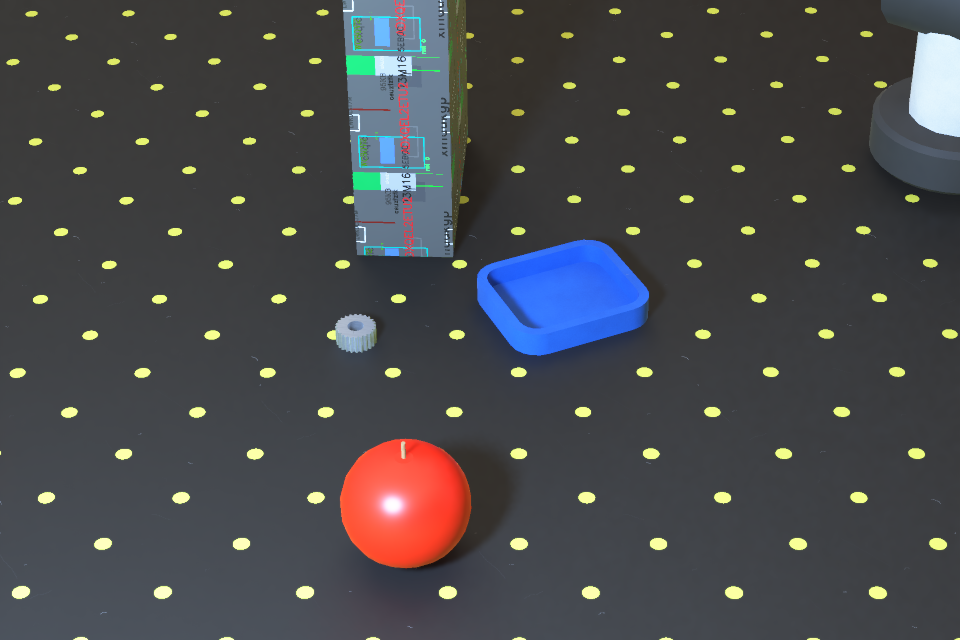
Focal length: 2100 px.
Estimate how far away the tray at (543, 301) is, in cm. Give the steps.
Actual size ≈ 10.1 cm
Opposite edges: (489, 316), (636, 276)
Size in pixels = √((636 − 489)² + (316 − 276)²) = 152 px
Depth = focal length × actual size ÷ size in pixels = 2100 × 10.1 ÷ 152 = 139.5 cm
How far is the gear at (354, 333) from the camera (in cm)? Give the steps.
Actual size ≈ 2.5 cm
Opposite edges: (336, 333), (376, 333)
Size in pixels = 376 − 336 = 40 px
Depth = focal length × actual size ÷ size in pixels = 2100 × 2.5 ÷ 40 = 131.2 cm
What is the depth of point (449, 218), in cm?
139.7
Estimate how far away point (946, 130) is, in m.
1.467
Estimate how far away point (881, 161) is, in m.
1.492
